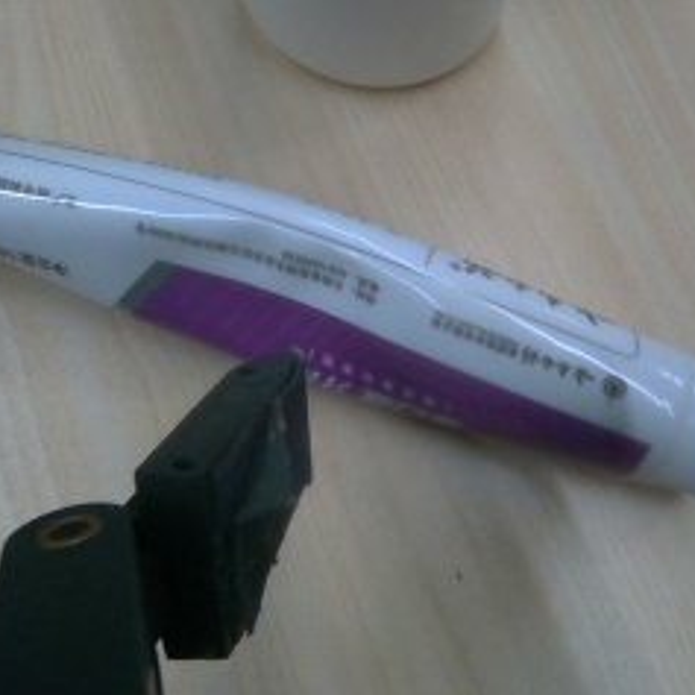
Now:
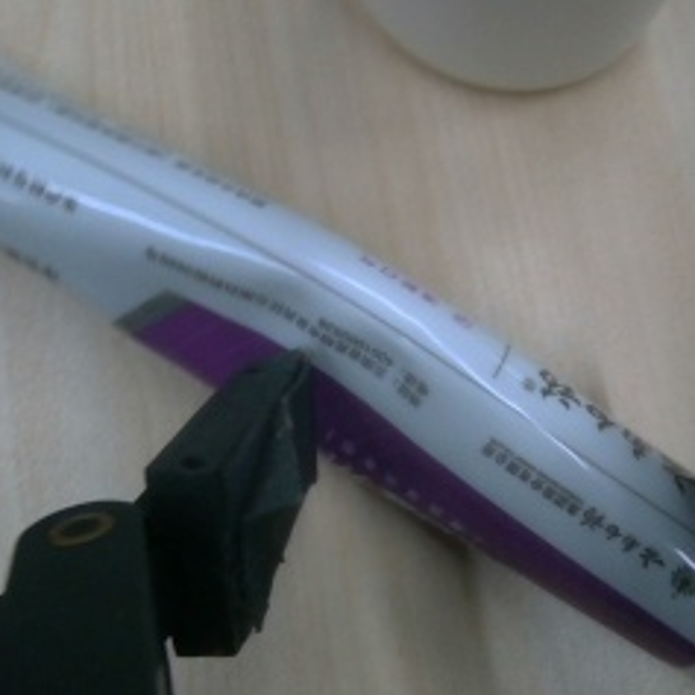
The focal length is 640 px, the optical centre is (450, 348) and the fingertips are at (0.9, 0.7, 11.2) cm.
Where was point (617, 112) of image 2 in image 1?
[490, 89]
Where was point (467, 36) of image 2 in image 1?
[356, 48]
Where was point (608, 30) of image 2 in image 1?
[468, 24]
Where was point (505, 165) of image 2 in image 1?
[409, 144]
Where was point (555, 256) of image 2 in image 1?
[464, 206]
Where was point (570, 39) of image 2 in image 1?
[437, 34]
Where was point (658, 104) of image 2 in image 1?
[521, 77]
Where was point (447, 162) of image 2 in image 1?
[362, 151]
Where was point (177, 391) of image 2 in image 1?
[171, 363]
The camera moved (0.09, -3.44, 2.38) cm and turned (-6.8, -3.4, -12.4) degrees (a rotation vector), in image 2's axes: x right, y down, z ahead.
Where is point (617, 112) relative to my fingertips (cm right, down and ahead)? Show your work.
Same point in image 1: (490, 89)
Lens distortion: small
Corrected for the turn = (490, 89) rotated by (6.8, 3.4, 12.4) degrees = (598, 14)
Disparity in y = 14 - 112 = -98 px
Pixels from centre = 14 - 348 = -334 px
Depth = (focal length × move down - pixels from centre × move ahead) / disparity = (640 × (-3.44) - (-334) × 2.38) / (-98) = (-2201.6 - (-794.92)) / (-98) = -1406.68 / (-98) = 14.4 cm
Right of the camera = (x - centre x) × depth / focal length = (617 - 450) × 14.4 / 640 = 3.8 cm
Down from the camera = (y - centre y) × depth / focal length = (112 - 348) × 14.4 / 640 = -5.3 cm
From the fingertips = (right, down, depth) - fingertips = (3.8, -5.3, 14.4) - (0.9, 0.7, 11.2) = (2.9, -6.0, 3.2) cm
Between the fingers? no
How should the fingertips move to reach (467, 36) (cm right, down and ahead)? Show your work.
Same point in image 1: (356, 48)
Lens distortion: small
Corrected for the turn = (356, 48) rotated by (6.8, 3.4, 12.4) degrees = (468, -59)
Disparity in y = -59 - 36 = -95 px
Pixels from centre = -59 - 348 = -407 px
Depth = (focal length × move down - pixels from centre × move ahead) / disparity = (640 × (-3.44) - (-407) × 2.38) / (-95) = (-2201.6 - (-968.66)) / (-95) = -1232.94 / (-95) = 13.0 cm
Right of the camera = (x - centre x) × depth / focal length = (467 - 450) × 13.0 / 640 = 0.3 cm
Down from the camera = (y - centre y) × depth / focal length = (36 - 348) × 13.0 / 640 = -6.3 cm
From the fingertips = (right, down, depth) - fingertips = (0.3, -6.3, 13.0) - (0.9, 0.7, 11.2) = (-0.6, -7.0, 1.8) cm
Between the fingers? no
